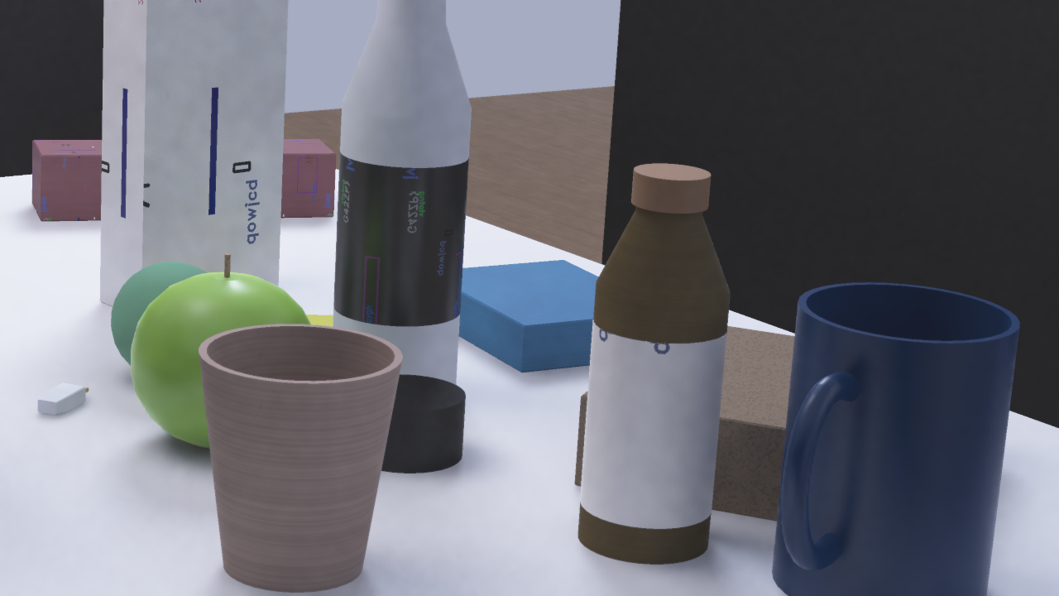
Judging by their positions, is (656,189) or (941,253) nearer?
(656,189)

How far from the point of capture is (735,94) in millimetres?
1706

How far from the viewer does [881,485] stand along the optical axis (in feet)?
2.78

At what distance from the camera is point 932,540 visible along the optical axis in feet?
2.80

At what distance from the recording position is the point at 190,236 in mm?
1201

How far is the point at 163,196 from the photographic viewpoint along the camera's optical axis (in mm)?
1182

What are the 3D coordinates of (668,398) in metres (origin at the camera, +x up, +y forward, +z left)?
(-0.039, 0.888, -0.053)

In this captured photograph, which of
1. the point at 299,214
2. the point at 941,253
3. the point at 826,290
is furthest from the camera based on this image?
the point at 941,253

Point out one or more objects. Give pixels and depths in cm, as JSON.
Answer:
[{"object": "plug", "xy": [62, 399], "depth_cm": 103.4}, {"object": "mug", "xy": [893, 442], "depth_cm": 84.3}]

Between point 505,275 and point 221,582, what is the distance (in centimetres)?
39.7

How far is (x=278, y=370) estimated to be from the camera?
0.89 meters

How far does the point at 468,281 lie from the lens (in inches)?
47.60

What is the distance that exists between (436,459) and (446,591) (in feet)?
0.44

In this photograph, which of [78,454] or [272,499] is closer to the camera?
[272,499]

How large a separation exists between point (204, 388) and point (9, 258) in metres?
0.48

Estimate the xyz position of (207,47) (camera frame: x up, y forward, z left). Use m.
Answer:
(0.128, 1.180, 0.165)

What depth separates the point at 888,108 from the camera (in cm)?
159.0

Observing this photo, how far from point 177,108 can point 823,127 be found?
1.990 ft
